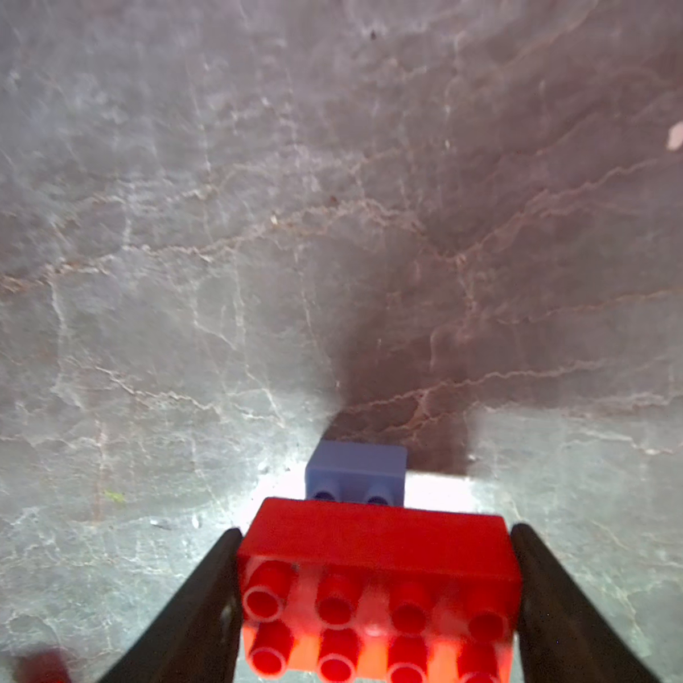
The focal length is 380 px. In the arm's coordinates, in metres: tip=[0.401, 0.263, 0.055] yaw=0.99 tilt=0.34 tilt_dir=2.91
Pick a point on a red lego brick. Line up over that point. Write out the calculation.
Red lego brick: at (379, 591)
Spot straight below the gripper: (381, 552)
Offset right in the image ~ 0.001 m
Offset up in the image ~ 0.001 m
Image right, in the arm's axes = (cos(yaw), sin(yaw)) = (cos(0.99), sin(0.99)) = (0.549, 0.836)
Image up, in the arm's axes = (-sin(yaw), cos(yaw)) = (-0.836, 0.549)
Move = offset right * image right + offset up * image up = 0.001 * (0.549, 0.836) + 0.001 * (-0.836, 0.549) = (0.000, 0.001) m
New position = tip + move = (0.401, 0.263) + (0.000, 0.001) = (0.401, 0.264) m
Distance to move = sqrt(0.000**2 + 0.001**2) = 0.001 m
Lined up before the move (within 0.02 m)? 0.001 < 0.02, so yes
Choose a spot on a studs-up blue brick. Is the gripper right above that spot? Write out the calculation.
Studs-up blue brick: at (353, 473)
Spot straight below the gripper: (381, 552)
Offset right in the image ~ -0.011 m
Offset up in the image ~ 0.008 m
Image right, in the arm's axes = (cos(yaw), sin(yaw)) = (cos(0.99), sin(0.99)) = (0.549, 0.836)
Image up, in the arm's axes = (-sin(yaw), cos(yaw)) = (-0.836, 0.549)
Move = offset right * image right + offset up * image up = -0.011 * (0.549, 0.836) + 0.008 * (-0.836, 0.549) = (-0.013, -0.005) m
New position = tip + move = (0.401, 0.263) + (-0.013, -0.005) = (0.388, 0.258) m
Distance to move = sqrt((-0.013)**2 + (-0.005)**2) = 0.014 m
Lined up (within 0.02 m)? 0.014 < 0.02, so yes
